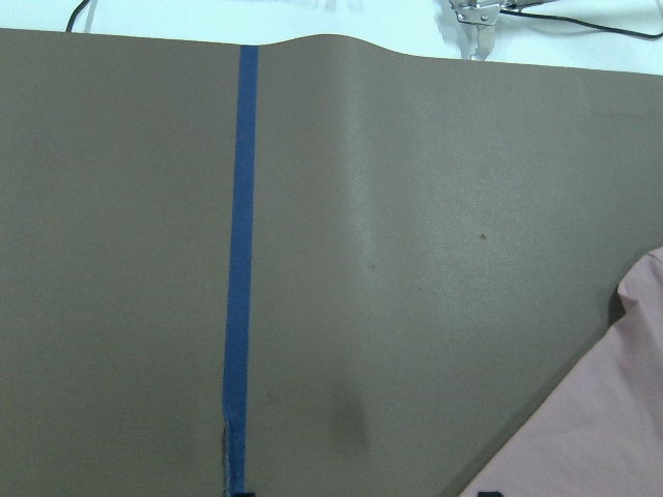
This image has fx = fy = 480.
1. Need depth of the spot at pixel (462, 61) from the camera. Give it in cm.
Around 29.0 cm.
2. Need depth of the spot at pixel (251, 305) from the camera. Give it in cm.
Around 21.7 cm.
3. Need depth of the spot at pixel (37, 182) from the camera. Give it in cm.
Around 22.7 cm.
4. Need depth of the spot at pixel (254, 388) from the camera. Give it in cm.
Around 20.4 cm.
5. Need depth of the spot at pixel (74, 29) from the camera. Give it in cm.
Around 39.1 cm.
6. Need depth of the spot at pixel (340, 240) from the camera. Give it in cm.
Around 23.5 cm.
